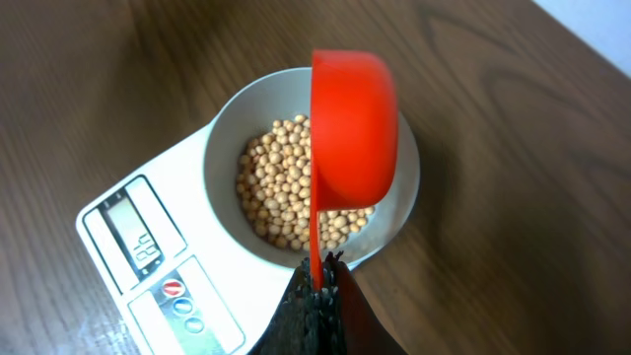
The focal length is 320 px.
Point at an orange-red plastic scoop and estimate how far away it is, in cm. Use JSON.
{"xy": [353, 98], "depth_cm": 9.7}
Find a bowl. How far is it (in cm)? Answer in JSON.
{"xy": [274, 98], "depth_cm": 20.5}
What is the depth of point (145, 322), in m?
0.210
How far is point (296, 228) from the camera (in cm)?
20.2
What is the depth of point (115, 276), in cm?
21.9
